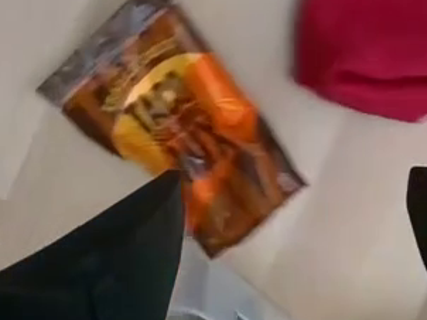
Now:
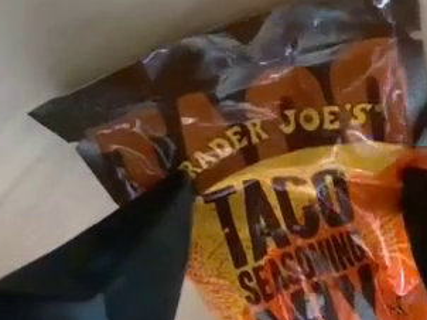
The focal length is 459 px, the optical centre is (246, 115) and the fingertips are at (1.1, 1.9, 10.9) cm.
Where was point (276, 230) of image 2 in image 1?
[162, 113]
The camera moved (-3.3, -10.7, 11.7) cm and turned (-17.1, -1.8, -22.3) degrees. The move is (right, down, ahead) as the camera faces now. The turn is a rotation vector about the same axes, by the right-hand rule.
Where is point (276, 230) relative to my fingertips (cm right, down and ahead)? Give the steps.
Same point in image 1: (162, 113)
Lens distortion: small
Corrected for the turn = (162, 113) rotated by (17.1, 1.8, 22.3) degrees = (207, -56)
Shift in y = -56 - 230 = -286 px
Pixels from centre = -56 - 115 = -171 px
Depth = (focal length * move down - pixels from centre * move ahead) / shift = (459 * (-10.7) - (-171) * 11.7) / (-286) = (-4911.3 - (-2000.7)) / (-286) = -2910.6 / (-286) = 10.2 cm
Right of the camera = (x - centre x) * depth / focal length = (276 - 246) * 10.2 / 459 = 0.7 cm
Down from the camera = (y - centre y) * depth / focal length = (230 - 115) * 10.2 / 459 = 2.6 cm
From the fingertips = (right, down, depth) - fingertips = (0.7, 2.6, 10.2) - (1.1, 1.9, 10.9) = (-0.4, 0.7, -0.7) cm
Would the fingertips close on that exact spot? yes
